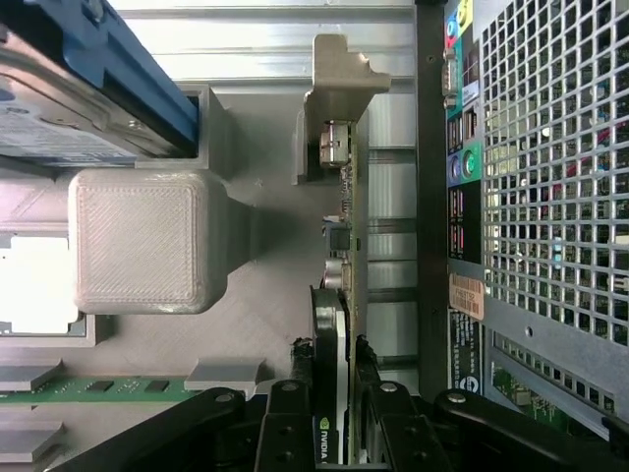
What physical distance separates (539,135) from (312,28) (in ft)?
0.47

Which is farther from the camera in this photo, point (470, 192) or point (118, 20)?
point (470, 192)

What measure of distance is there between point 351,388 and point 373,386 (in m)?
0.03

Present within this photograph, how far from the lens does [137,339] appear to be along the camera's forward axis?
215mm

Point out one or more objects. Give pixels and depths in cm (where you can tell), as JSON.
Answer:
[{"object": "gpu", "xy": [341, 246], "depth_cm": 15.6}, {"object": "grey support", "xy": [334, 98]}]

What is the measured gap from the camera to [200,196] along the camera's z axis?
0.247 ft

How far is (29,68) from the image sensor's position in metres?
0.08

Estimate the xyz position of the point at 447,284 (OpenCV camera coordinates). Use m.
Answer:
(0.072, 0.024, 0.208)

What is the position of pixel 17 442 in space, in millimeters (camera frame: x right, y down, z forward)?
(-155, 105, 200)

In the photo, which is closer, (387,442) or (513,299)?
(387,442)

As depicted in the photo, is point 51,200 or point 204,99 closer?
point 204,99

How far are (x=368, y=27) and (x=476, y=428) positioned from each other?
0.21 m

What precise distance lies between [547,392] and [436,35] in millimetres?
178

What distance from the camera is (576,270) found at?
112 millimetres

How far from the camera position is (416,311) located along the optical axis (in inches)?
8.79

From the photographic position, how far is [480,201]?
17.3 centimetres

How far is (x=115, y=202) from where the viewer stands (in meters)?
0.07

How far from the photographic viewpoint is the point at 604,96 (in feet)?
0.33
